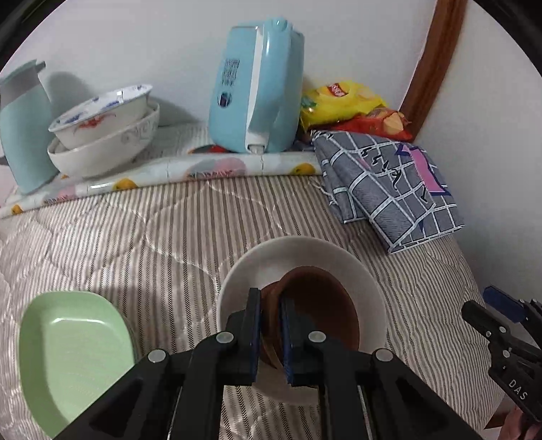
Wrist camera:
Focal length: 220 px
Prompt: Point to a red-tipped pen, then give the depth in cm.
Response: Red-tipped pen not visible.

Prompt: Quick one: how much further out is the surface at (431, 281) than the white plate at (365, 277), in cm?
Response: 8.0 centimeters.

